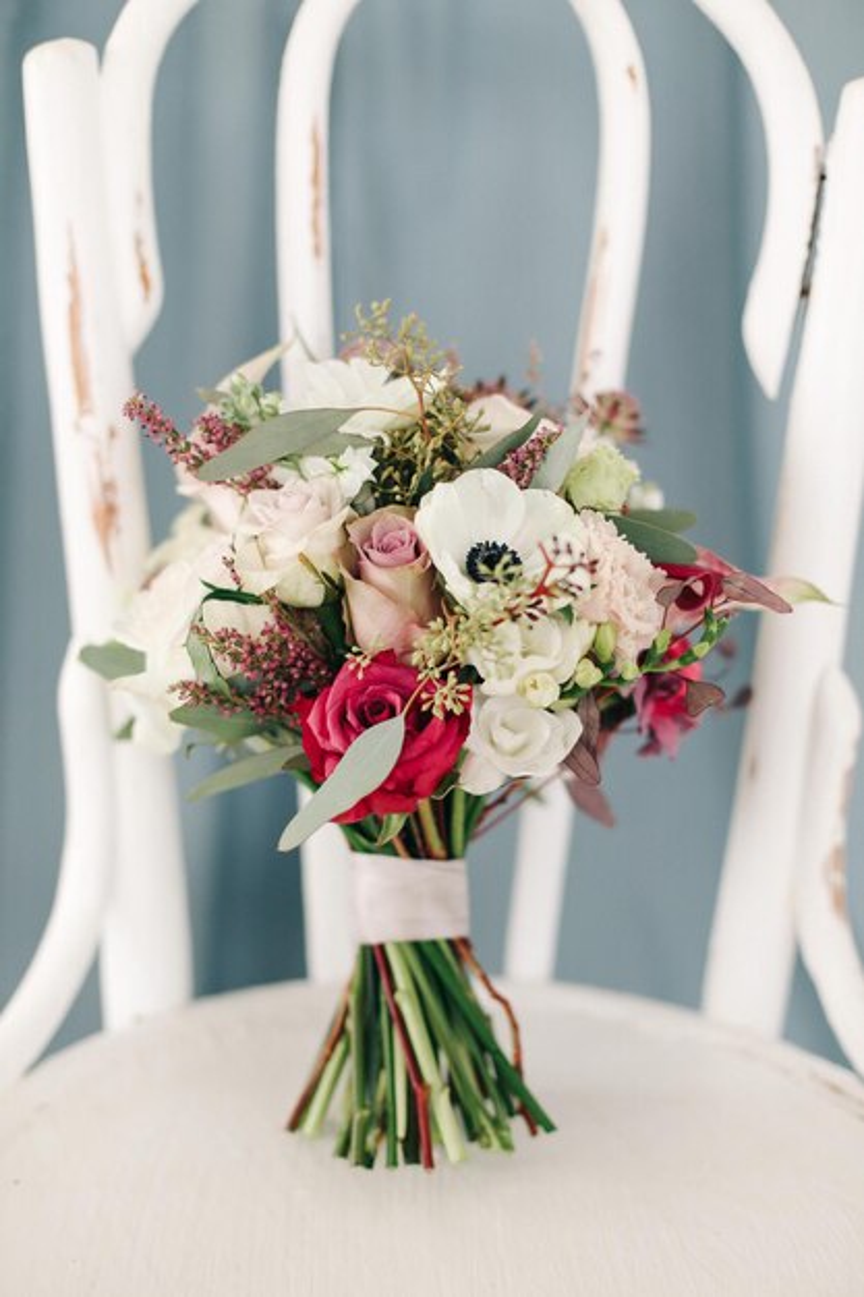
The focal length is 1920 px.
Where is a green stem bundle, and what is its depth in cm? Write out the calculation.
Location: (417, 1061)
Endpoints: (407, 941), (427, 1169)
Span in pixels = sqrt((427 - 407)**2 + (1169 - 941)**2) = 229 px
Real span ~ 10.4 cm
Depth = focal length * real span / span in pixels = 1920 * 10.4 / 229 = 87.2 cm
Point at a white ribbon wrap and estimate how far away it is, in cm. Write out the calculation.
Location: (409, 898)
Endpoints: (353, 894), (467, 902)
Span in pixels = sqrt((467 - 353)**2 + (902 - 894)**2) = 114 px
Real span ~ 5.1 cm
Depth = focal length * real span / span in pixels = 1920 * 5.1 / 114 = 85.9 cm
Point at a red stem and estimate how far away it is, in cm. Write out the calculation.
Location: (409, 1061)
Endpoints: (378, 945), (434, 1169)
Span in pixels = sqrt((434 - 378)**2 + (1169 - 945)**2) = 231 px
Real span ~ 10.2 cm
Depth = focal length * real span / span in pixels = 1920 * 10.2 / 231 = 84.8 cm
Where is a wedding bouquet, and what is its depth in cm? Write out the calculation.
Location: (413, 672)
Endpoints: (413, 318), (425, 1163)
Span in pixels = sqrt((425 - 413)**2 + (1163 - 318)**2) = 845 px
Real span ~ 35.4 cm
Depth = focal length * real span / span in pixels = 1920 * 35.4 / 845 = 80.4 cm
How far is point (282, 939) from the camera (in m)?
1.272
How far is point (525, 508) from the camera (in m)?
0.771
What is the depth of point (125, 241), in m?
0.980
